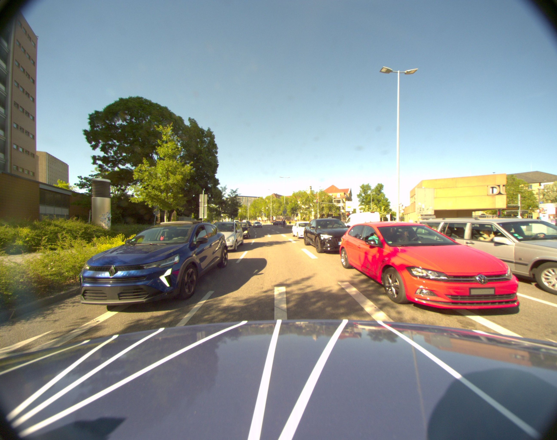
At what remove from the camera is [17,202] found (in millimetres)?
15291

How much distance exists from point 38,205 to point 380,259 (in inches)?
1076

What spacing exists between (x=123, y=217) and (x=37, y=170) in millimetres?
23765

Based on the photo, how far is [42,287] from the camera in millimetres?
4177

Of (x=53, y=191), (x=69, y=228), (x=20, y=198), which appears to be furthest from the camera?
(x=53, y=191)

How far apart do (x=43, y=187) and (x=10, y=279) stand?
867 inches

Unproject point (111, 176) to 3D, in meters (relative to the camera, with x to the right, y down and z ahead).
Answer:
(-24.99, -6.76, 29.08)

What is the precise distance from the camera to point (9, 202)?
1462 cm

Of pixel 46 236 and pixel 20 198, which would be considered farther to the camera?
pixel 20 198

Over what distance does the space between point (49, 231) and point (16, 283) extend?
9199 mm

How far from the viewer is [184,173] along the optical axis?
31.7 feet

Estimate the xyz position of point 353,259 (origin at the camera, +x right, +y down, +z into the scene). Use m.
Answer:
(1.96, 0.99, 5.20)

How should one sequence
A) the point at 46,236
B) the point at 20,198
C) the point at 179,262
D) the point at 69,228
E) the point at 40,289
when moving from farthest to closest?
the point at 20,198 > the point at 69,228 > the point at 46,236 > the point at 40,289 > the point at 179,262

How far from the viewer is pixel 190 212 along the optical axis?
34.7m

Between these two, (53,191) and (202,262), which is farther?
(53,191)

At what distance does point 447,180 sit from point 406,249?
109ft

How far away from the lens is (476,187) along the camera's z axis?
27.5m

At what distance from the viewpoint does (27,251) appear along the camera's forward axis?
890 centimetres

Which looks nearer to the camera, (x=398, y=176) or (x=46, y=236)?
(x=46, y=236)

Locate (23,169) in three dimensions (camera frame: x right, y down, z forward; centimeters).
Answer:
(-4633, -958, 3546)

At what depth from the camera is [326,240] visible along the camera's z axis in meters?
8.66

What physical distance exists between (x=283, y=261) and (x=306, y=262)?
0.93m

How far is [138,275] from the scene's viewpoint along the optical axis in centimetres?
317
